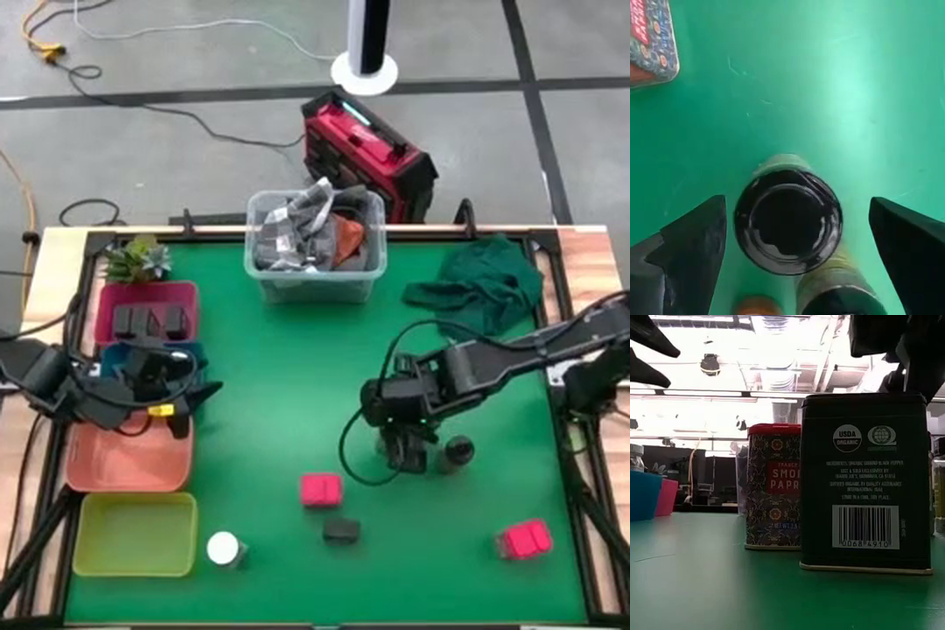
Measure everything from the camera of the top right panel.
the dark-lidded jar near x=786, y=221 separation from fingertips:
0.3 in.
